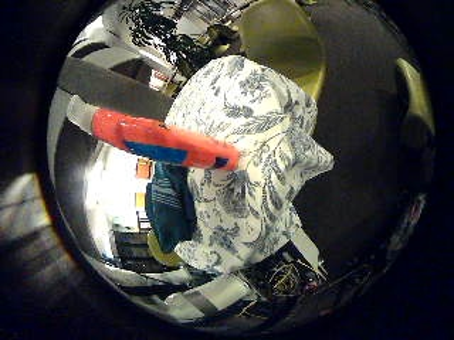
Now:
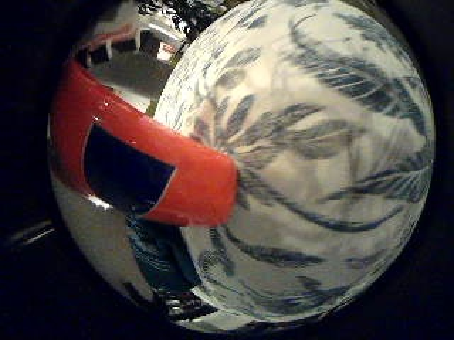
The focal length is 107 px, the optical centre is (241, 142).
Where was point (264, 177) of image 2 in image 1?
[215, 139]
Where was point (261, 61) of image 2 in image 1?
[216, 110]
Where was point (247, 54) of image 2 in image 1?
[213, 107]
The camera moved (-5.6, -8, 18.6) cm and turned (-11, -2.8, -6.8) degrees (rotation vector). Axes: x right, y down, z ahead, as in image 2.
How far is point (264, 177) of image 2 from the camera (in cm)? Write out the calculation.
In image 1: (215, 139)
Lens distortion: small
With the camera's turn undone = (215, 139) rotated by (11, 2.8, 6.8) degrees = (222, 115)
Disparity in y = 115 − 177 = -62 px
Pixels from centre = 115 − 142 = -27 px
Depth = (focal length × move down − pixels from centre × move ahead) / disparity = (107 × (-8) − (-27) × 18.6) / (-62) = (-856 − (-502.2)) / (-62) = -353.8 / (-62) = 5.7 cm
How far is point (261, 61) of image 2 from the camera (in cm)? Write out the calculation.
In image 1: (216, 110)
Lens distortion: too large to triangulate
Depth by eye ≈ 6.9 cm
